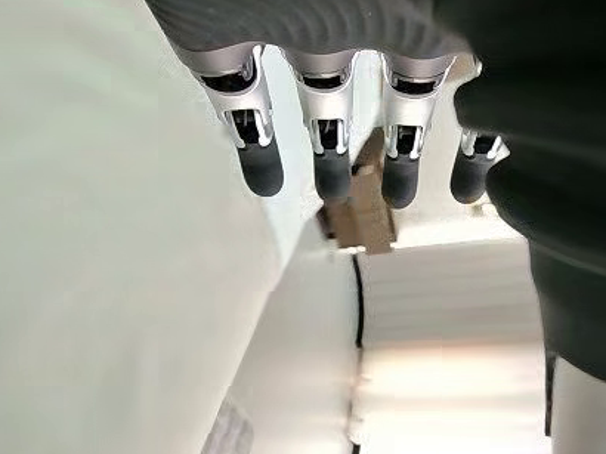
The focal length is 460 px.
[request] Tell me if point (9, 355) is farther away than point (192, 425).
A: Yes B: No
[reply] B
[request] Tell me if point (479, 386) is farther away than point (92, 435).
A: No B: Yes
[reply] B
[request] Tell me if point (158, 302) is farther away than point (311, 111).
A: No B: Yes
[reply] B
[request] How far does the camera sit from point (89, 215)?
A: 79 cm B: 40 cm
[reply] B
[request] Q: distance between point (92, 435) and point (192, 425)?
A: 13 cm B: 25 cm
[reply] A
